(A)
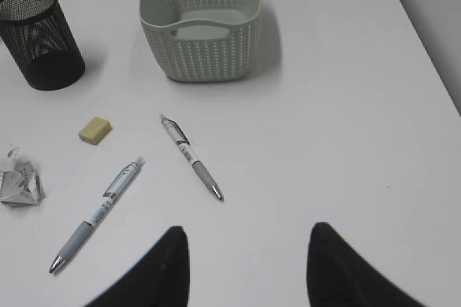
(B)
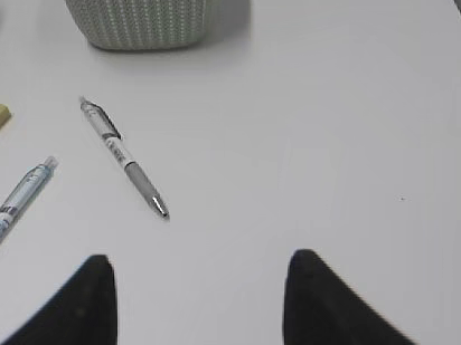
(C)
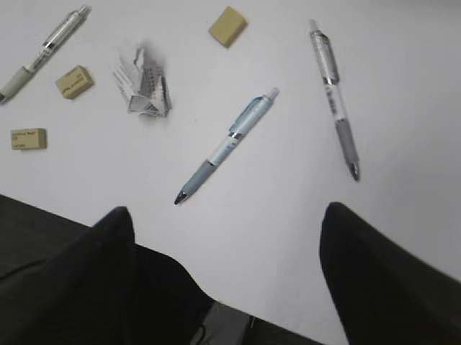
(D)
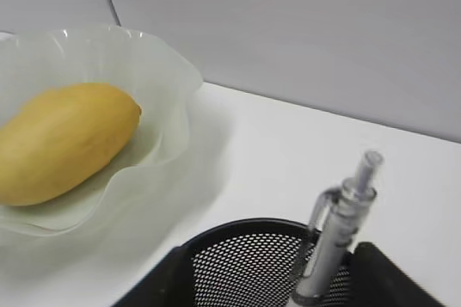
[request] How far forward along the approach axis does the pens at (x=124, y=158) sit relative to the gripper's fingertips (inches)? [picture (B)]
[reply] 11.8 inches
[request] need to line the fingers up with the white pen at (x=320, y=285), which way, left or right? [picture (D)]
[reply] Right
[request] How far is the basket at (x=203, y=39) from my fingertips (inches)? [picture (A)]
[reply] 15.0 inches
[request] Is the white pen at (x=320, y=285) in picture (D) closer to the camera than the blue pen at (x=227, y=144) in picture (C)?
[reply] Yes
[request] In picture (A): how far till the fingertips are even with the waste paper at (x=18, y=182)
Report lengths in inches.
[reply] 10.5 inches
